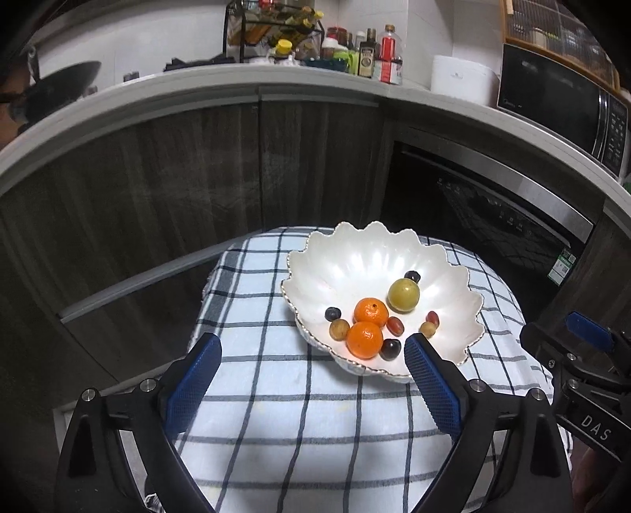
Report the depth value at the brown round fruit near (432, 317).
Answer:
I'd estimate 31.7 cm.
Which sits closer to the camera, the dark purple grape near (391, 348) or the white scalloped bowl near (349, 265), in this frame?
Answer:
The dark purple grape is in front.
